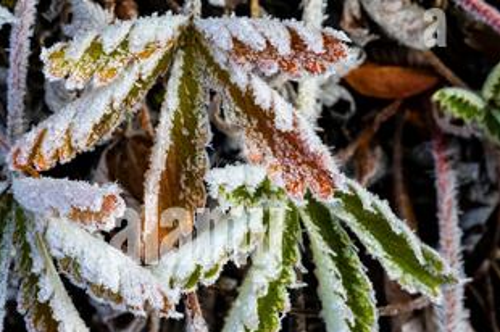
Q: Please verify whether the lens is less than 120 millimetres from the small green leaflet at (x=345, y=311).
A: nope
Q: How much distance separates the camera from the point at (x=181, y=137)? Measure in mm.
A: 166 millimetres
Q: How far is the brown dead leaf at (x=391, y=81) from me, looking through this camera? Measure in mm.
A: 203 millimetres
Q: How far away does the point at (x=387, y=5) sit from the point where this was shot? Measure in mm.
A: 196 millimetres
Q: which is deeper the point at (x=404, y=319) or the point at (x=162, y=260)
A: the point at (x=404, y=319)
